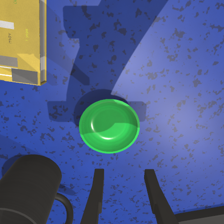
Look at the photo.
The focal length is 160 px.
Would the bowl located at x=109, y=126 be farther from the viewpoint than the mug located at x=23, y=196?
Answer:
Yep
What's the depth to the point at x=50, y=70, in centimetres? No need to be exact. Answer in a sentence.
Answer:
From where the picture was taken, the point at x=50, y=70 is about 20 cm away.
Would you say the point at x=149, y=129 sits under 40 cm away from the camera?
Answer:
Yep
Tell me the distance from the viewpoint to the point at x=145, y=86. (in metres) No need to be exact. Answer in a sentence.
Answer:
In this image, the depth of the point at x=145, y=86 is roughly 0.22 m.
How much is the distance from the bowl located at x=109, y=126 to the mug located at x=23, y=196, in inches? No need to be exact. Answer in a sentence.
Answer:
The distance separating the bowl located at x=109, y=126 and the mug located at x=23, y=196 is roughly 5 in.
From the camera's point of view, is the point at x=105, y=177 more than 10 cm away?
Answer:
Yep
